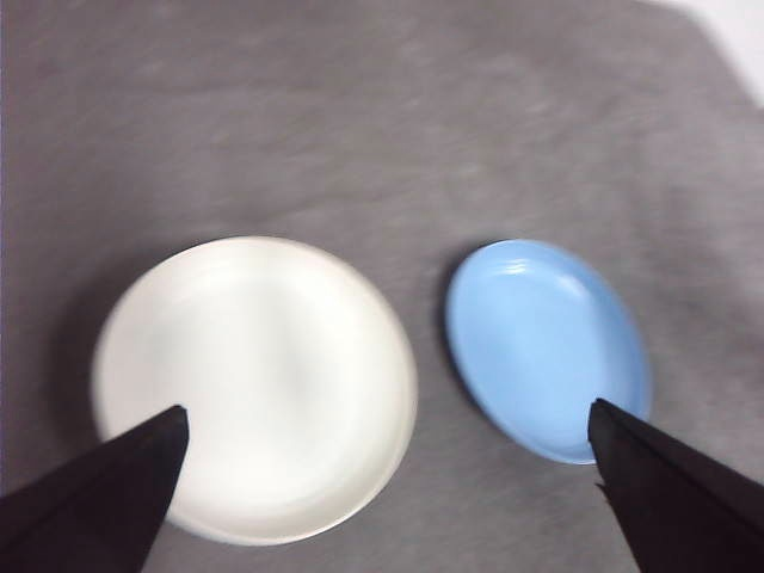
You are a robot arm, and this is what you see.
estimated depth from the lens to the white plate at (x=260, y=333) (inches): 15.5
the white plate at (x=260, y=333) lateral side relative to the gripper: left
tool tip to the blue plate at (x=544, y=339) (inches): 15.6
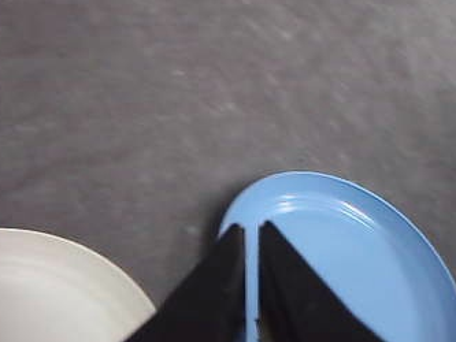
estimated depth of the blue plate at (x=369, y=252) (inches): 20.2
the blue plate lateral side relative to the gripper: right
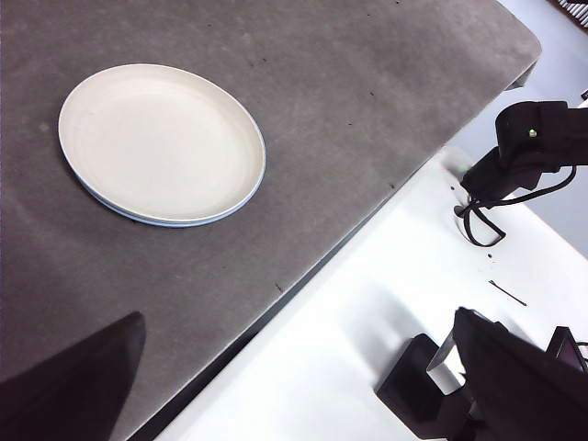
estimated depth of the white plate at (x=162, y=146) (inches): 18.1
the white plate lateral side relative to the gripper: left
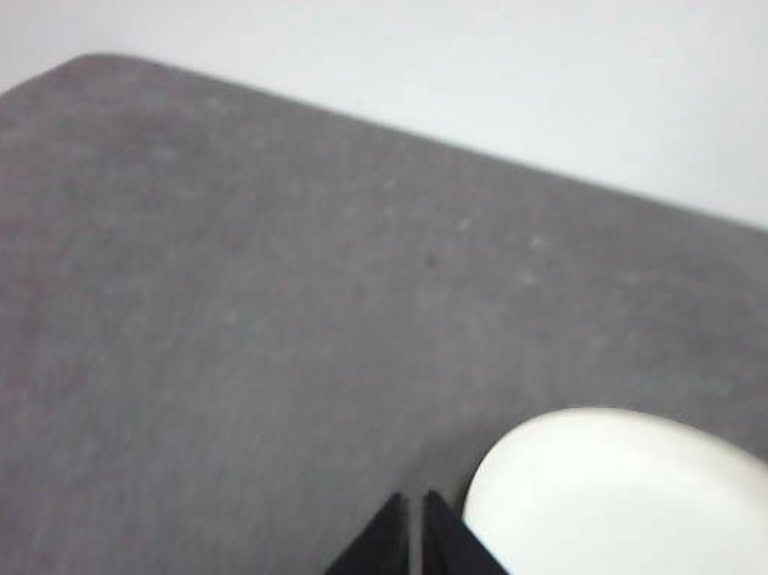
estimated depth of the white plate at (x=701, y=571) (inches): 11.9
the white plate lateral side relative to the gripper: right
